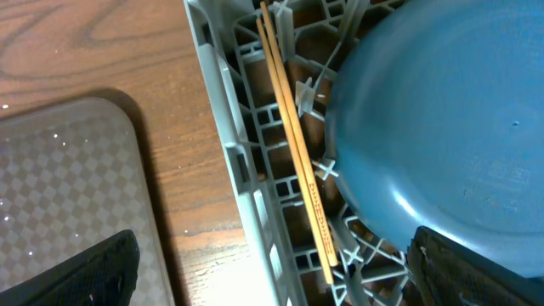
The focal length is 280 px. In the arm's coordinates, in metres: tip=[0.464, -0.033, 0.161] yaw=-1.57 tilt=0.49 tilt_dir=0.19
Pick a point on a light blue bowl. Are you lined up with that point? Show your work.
Light blue bowl: pixel (435, 110)
Going straight down, the gripper lands at: (287, 200)
Offset right in the image ≈ 0.088 m
Offset up in the image ≈ 0.062 m
Image right, in the arm's axes = (cos(yaw), sin(yaw)) = (cos(-1.57), sin(-1.57)) = (0.001, -1.000)
Image up, in the arm's axes = (-sin(yaw), cos(yaw)) = (1.000, 0.001)
Move = offset right * image right + offset up * image up = 0.088 * (0.001, -1.000) + 0.062 * (1.000, 0.001) = (0.062, -0.088) m
Goal = tip + move = (0.464, -0.033) + (0.062, -0.088) = (0.526, -0.121) m
Distance to move = sqrt(0.062^2 + (-0.088)^2) = 0.108 m
Lined up (within 0.02 m)? 0.108 >= 0.02, so no
